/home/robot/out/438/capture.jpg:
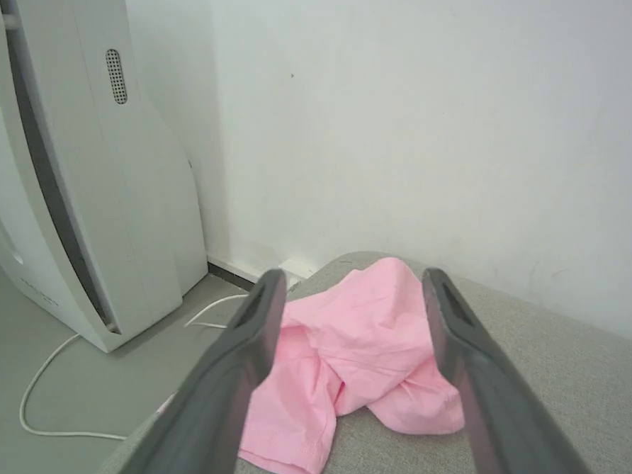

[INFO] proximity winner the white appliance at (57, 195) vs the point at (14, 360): The white appliance at (57, 195).
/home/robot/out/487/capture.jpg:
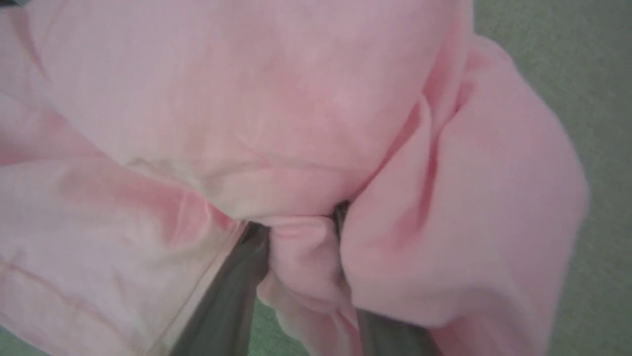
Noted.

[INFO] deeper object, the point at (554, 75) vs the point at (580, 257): The point at (554, 75).
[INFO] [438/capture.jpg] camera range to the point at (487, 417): 0.061 m.
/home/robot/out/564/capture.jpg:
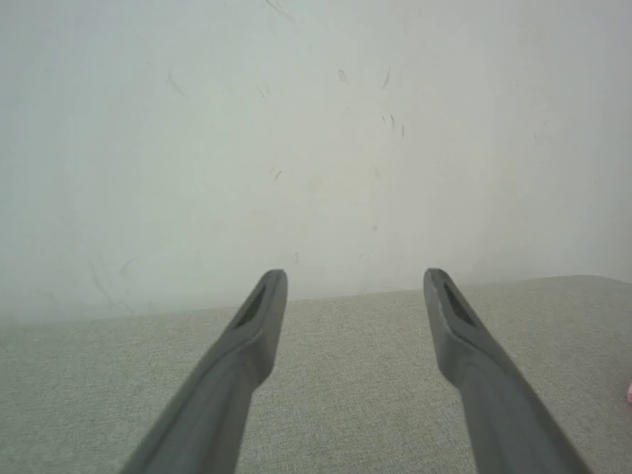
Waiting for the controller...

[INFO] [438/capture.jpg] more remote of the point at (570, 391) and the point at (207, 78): The point at (207, 78).
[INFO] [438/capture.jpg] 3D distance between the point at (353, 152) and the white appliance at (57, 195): 0.508 m.
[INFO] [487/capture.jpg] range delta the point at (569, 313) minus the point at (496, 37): -0.032 m.
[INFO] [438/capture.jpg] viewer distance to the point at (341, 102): 0.637 m.
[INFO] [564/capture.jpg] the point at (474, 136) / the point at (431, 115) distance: 0.088 m.
